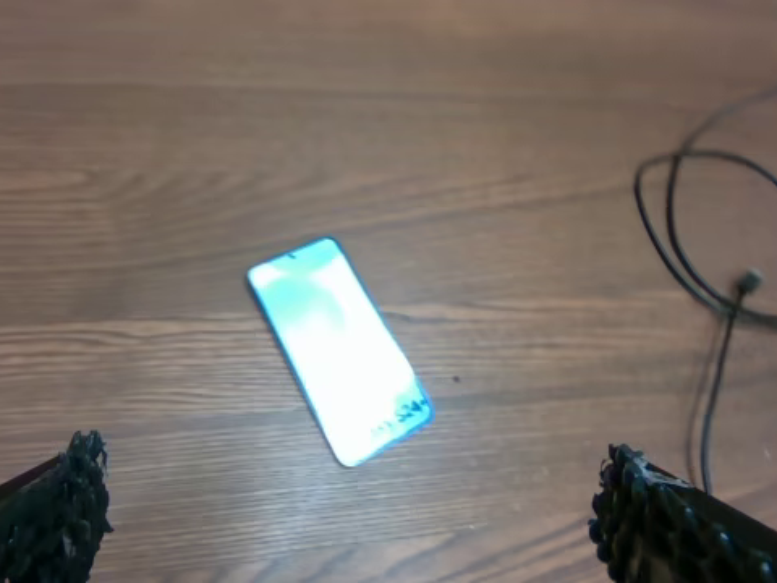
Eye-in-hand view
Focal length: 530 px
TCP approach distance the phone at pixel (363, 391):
0.228 meters
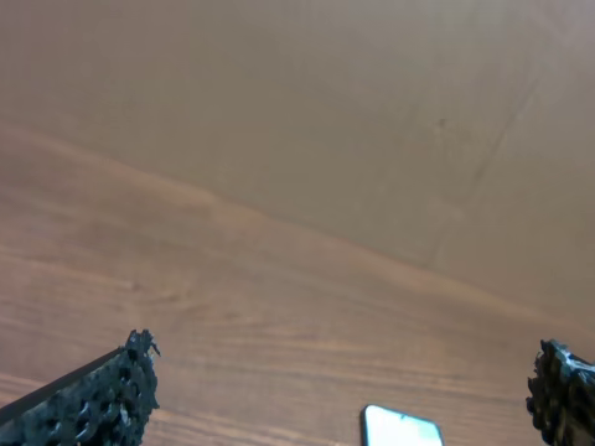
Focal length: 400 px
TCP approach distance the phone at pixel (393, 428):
0.165 meters
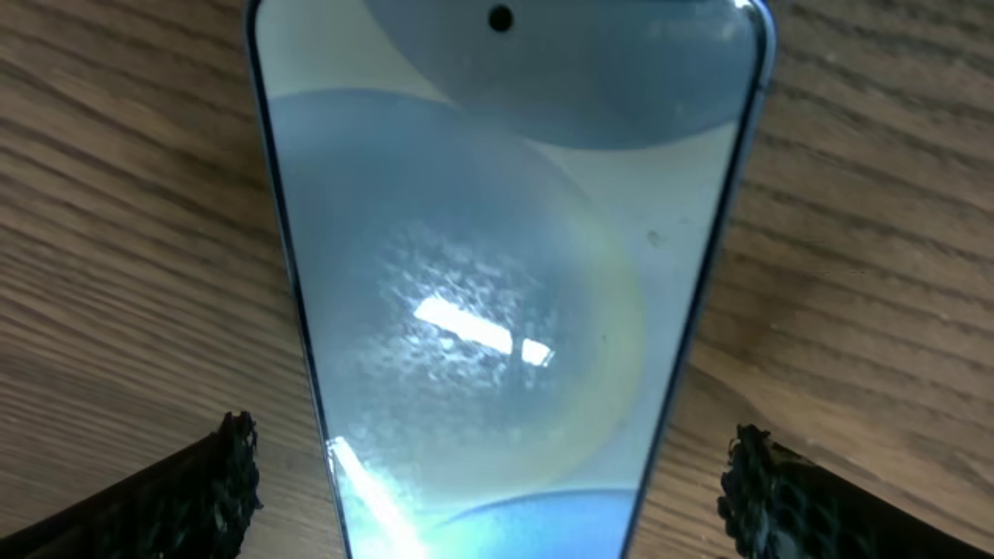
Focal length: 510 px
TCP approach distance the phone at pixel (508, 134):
0.009 meters
